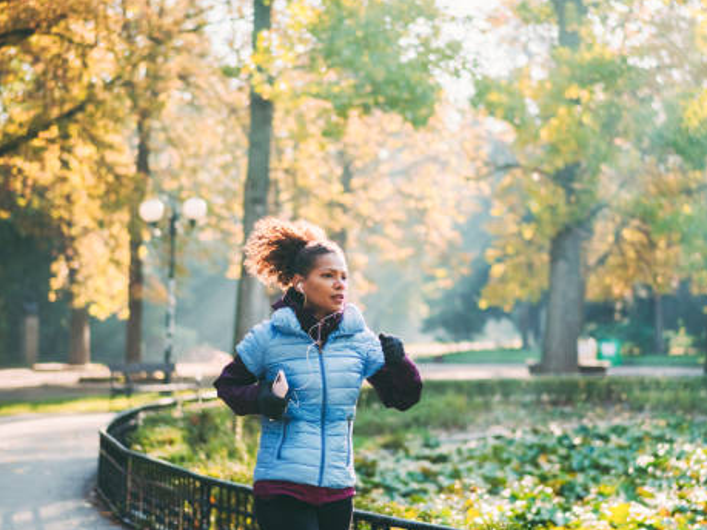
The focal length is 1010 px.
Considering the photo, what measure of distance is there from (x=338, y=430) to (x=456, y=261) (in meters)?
35.1

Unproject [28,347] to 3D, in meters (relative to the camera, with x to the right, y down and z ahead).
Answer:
(-13.54, 3.43, 42.51)

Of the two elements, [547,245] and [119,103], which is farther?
[547,245]

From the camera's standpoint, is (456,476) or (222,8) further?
(222,8)

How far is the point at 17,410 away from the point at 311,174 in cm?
1174

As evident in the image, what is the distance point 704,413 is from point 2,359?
103 ft

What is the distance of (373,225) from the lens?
36268 millimetres

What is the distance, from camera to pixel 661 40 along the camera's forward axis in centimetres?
2528

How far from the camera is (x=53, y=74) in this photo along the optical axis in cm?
1868

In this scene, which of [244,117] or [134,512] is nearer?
[134,512]

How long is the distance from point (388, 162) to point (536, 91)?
56.4 feet

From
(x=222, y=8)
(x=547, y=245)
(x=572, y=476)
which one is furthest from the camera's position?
(x=547, y=245)

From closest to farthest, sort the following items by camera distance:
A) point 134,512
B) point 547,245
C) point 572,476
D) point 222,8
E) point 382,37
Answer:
point 134,512, point 572,476, point 382,37, point 222,8, point 547,245

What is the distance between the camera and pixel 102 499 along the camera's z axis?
405 inches

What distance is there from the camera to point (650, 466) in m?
11.2

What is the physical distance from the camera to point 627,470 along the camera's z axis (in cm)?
1101

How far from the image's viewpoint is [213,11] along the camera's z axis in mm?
22741

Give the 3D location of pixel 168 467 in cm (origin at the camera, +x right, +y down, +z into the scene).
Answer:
(-148, 162, 814)

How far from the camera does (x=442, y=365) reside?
44.1 m

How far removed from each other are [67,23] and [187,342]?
125 ft

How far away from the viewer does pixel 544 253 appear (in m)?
33.0

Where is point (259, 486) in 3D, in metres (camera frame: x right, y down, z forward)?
(-0.37, 0.86, 3.95)

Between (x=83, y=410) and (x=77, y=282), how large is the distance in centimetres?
1193
